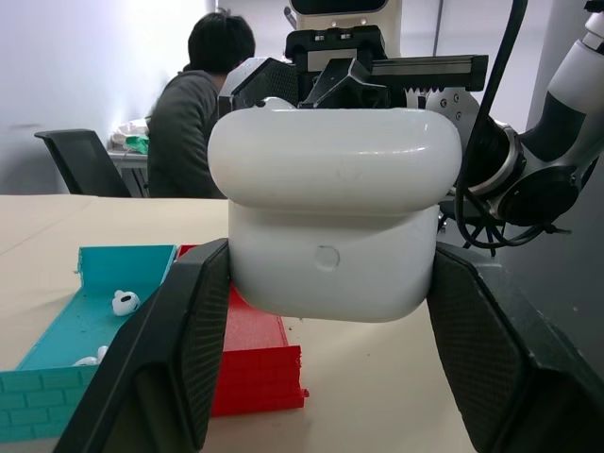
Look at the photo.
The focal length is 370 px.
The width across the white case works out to 5.0 centimetres.
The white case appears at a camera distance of 8.4 centimetres.
